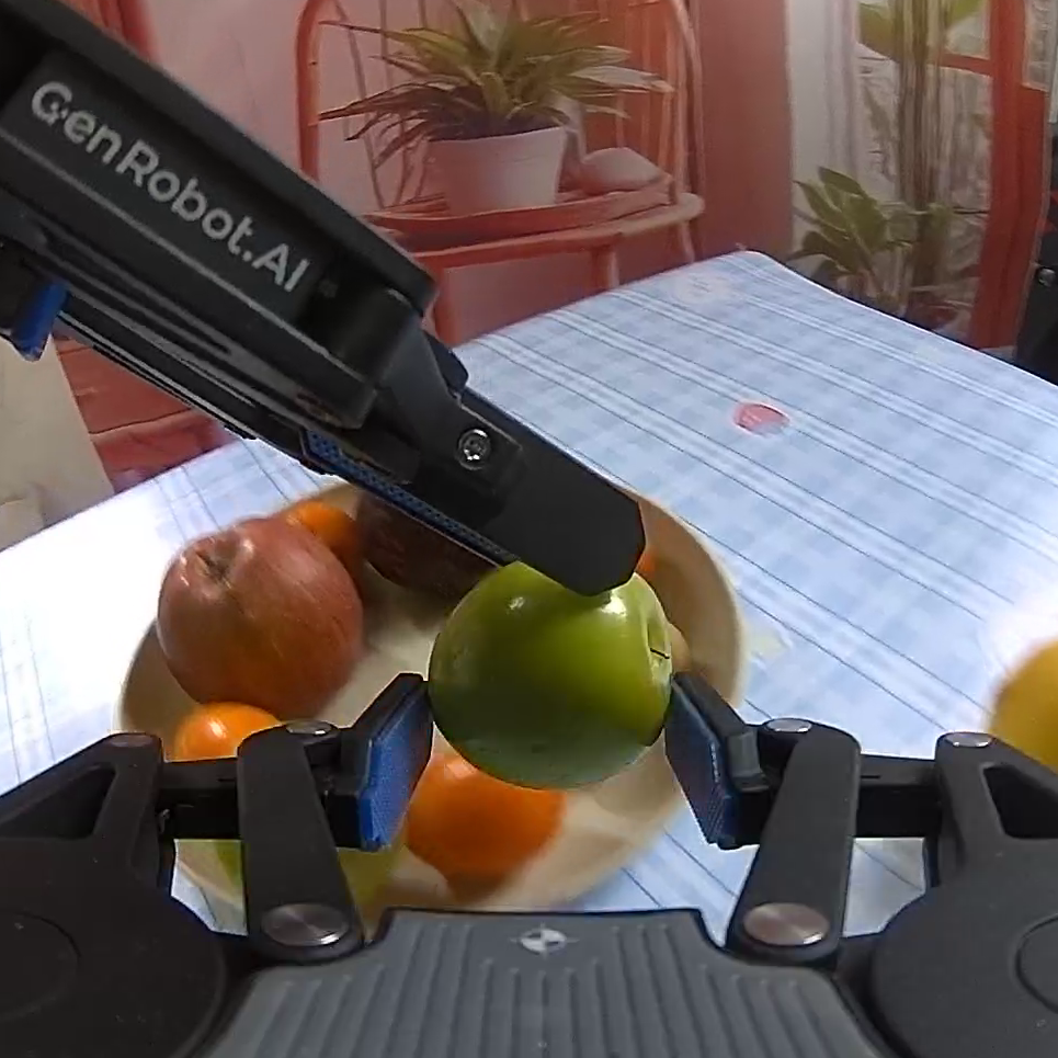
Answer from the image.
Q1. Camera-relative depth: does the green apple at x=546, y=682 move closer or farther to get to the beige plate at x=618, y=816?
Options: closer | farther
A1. farther

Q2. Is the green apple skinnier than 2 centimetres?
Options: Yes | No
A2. No

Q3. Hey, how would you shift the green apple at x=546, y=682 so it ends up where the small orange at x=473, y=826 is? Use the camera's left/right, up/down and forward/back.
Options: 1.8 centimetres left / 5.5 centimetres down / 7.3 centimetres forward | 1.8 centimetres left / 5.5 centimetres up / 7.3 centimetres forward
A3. 1.8 centimetres left / 5.5 centimetres down / 7.3 centimetres forward

